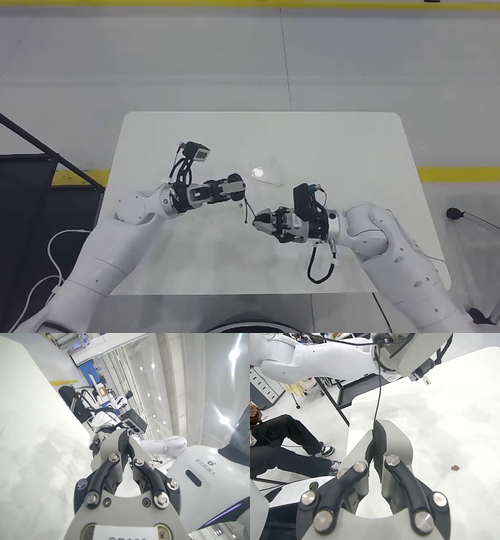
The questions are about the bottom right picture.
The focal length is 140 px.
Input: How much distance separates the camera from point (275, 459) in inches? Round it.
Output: 34 inches.
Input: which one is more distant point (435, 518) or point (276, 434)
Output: Point (276, 434).
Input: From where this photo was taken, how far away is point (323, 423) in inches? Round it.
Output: 65 inches.
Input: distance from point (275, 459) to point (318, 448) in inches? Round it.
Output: 14 inches.
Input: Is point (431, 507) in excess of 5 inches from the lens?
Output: No.
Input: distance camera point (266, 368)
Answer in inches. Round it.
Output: 13 inches.
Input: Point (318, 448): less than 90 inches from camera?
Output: Yes.
